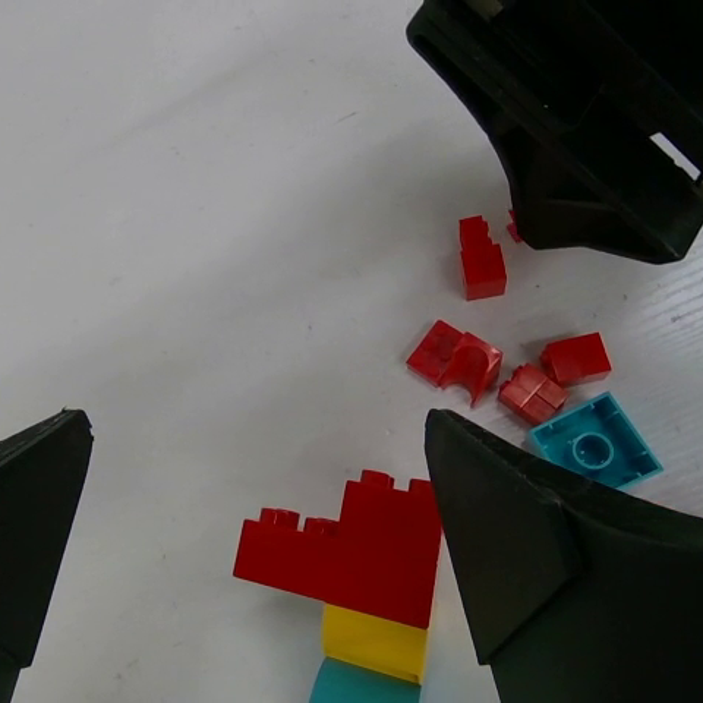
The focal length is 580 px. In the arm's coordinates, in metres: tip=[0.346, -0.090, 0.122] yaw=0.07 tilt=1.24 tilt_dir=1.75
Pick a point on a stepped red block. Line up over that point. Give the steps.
Stepped red block: pixel (366, 563)
Spot straight below the gripper: (341, 475)
Gap right in the image ≈ 0.020 m
Gap up in the image ≈ -0.034 m
Image right, in the arm's axes = (cos(yaw), sin(yaw)) = (cos(0.07), sin(0.07)) = (0.998, 0.070)
Image up, in the arm's axes = (-sin(yaw), cos(yaw)) = (-0.070, 0.998)
Move = gap right × image right + gap up × image up = 0.020 × (0.998, 0.070) + (-0.034) × (-0.070, 0.998) = (0.022, -0.033) m
Goal = tip + move = (0.346, -0.090) + (0.022, -0.033) = (0.368, -0.123) m
Length of the move = √(0.022² + (-0.033)²) = 0.040 m
Lined up before the move (within 0.02 m)? 0.040 ≥ 0.02, so no
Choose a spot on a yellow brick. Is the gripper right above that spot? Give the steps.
Yellow brick: pixel (374, 643)
Spot straight below the gripper: (341, 475)
Gap right in the image ≈ 0.019 m
Gap up in the image ≈ -0.058 m
Image right, in the arm's axes = (cos(yaw), sin(yaw)) = (cos(0.07), sin(0.07)) = (0.998, 0.070)
Image up, in the arm's axes = (-sin(yaw), cos(yaw)) = (-0.070, 0.998)
Move = gap right × image right + gap up × image up = 0.019 × (0.998, 0.070) + (-0.058) × (-0.070, 0.998) = (0.023, -0.057) m
Goal = tip + move = (0.346, -0.090) + (0.023, -0.057) = (0.369, -0.147) m
Length of the move = √(0.023² + (-0.057)²) = 0.061 m
Lined up (within 0.02 m)? 0.061 ≥ 0.02, so no
